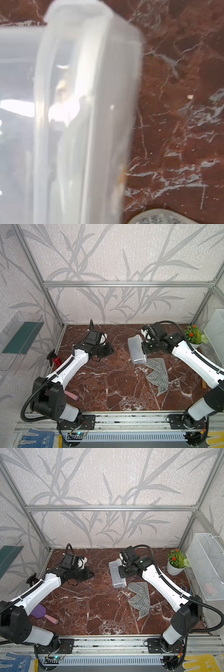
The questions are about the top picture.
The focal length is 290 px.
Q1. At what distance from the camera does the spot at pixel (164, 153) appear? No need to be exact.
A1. approx. 32 centimetres

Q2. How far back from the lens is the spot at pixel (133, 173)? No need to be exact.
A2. approx. 31 centimetres

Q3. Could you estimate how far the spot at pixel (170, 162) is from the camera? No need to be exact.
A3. approx. 32 centimetres

